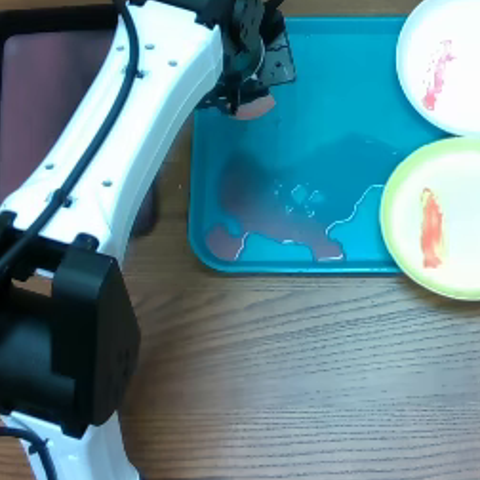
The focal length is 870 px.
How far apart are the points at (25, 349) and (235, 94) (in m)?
0.322
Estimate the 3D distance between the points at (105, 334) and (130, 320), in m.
0.036
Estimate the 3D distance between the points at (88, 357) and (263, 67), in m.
0.345
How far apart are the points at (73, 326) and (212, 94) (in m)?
0.330
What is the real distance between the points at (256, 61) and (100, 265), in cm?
29.3
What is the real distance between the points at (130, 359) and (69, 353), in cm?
6.2
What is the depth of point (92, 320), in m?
0.445
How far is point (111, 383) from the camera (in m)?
0.495
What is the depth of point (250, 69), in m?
0.700
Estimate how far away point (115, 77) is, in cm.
51.9
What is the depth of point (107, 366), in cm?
48.0
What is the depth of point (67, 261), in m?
0.446
